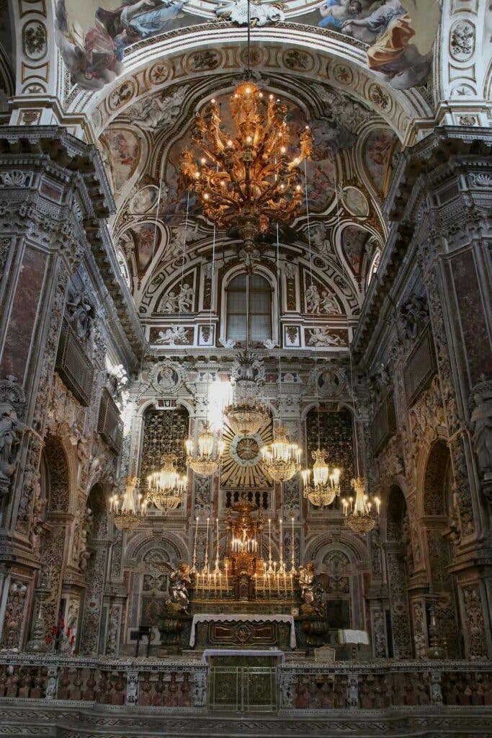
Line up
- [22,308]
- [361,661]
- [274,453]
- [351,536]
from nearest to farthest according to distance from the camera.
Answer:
[361,661] < [22,308] < [274,453] < [351,536]

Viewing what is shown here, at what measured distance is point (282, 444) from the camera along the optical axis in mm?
12273

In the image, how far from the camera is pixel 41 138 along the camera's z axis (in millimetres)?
10953

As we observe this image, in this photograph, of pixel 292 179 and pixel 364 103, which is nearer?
pixel 292 179

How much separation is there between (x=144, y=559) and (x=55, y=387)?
22.4 feet

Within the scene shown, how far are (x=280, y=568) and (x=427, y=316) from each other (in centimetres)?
692

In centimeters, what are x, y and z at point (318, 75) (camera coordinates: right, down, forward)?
(156, -631, 1382)

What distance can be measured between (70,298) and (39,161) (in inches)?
106

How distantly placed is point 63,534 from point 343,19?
37.7ft

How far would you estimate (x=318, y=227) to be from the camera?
18328 mm

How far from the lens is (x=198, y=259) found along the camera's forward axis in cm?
1970

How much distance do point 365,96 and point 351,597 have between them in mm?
11765

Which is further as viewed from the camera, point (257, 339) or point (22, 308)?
point (257, 339)

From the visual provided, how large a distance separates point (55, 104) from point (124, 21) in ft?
7.78

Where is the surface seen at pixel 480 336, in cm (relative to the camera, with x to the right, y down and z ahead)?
(354, -50, 974)

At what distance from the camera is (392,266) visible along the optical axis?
44.9 feet

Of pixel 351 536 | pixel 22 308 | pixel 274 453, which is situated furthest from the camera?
pixel 351 536

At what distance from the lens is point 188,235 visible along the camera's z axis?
1880cm

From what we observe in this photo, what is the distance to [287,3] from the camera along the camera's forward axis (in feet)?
42.7

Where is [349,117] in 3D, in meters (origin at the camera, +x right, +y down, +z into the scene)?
(2.36, -5.76, 14.73)

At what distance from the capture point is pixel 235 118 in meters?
11.1

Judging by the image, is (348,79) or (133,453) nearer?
(348,79)

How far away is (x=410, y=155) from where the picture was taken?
36.6 ft
